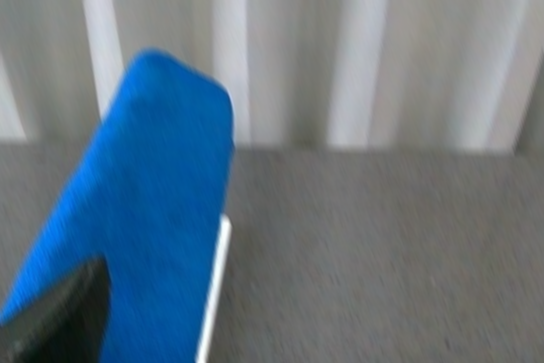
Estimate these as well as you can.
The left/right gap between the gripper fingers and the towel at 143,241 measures 3.1 inches left.
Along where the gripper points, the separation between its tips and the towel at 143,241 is 6.0 inches.
